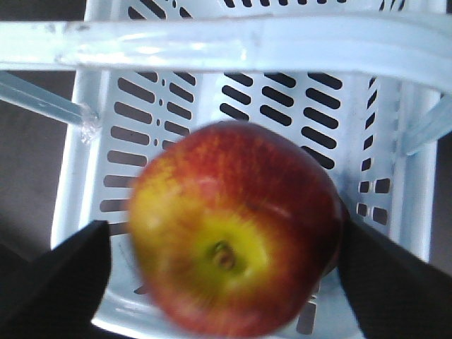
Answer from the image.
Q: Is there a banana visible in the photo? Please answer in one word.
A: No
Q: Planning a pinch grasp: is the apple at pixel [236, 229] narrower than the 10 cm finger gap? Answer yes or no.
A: Yes
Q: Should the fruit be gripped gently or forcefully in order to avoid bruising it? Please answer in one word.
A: Gently
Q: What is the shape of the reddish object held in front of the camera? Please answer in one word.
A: Round
